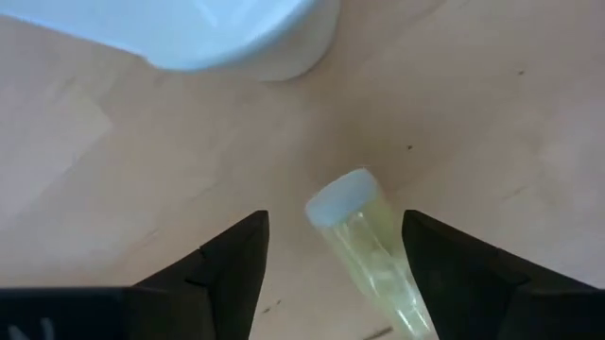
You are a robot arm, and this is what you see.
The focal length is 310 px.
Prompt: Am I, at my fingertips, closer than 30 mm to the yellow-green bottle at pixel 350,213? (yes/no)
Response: Yes

